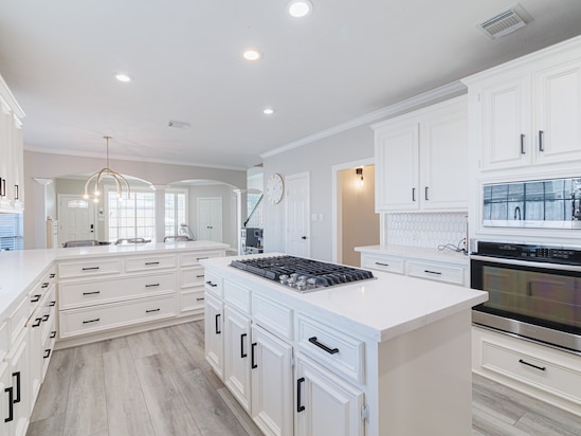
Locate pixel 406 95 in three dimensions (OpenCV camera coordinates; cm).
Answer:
(125, -132, 326)

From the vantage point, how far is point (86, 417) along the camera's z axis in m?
1.89

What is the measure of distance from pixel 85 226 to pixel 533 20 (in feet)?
32.5

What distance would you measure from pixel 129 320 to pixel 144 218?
22.6 ft

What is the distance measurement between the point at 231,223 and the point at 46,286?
7.86 m

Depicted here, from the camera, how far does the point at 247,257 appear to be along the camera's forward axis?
2.42m

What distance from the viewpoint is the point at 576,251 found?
187 centimetres

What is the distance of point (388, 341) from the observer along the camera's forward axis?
108 cm

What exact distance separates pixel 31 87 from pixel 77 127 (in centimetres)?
136

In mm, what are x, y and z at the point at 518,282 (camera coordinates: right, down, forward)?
(1589, 448, 2133)

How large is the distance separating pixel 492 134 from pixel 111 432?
10.7ft

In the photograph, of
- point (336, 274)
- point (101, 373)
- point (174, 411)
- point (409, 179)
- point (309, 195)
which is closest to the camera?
point (336, 274)

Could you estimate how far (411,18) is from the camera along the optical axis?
6.48 feet

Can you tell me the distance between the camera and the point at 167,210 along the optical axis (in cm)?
960

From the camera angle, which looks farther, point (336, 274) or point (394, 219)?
point (394, 219)

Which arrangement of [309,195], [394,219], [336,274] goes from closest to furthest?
[336,274]
[394,219]
[309,195]

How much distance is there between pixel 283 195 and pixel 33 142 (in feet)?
14.3

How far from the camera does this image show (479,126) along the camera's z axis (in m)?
2.33

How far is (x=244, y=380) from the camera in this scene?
6.00ft

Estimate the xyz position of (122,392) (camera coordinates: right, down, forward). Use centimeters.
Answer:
(-126, 130, 217)

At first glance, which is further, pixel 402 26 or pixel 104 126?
pixel 104 126

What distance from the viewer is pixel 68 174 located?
5.59 metres

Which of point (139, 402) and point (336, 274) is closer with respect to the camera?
point (336, 274)
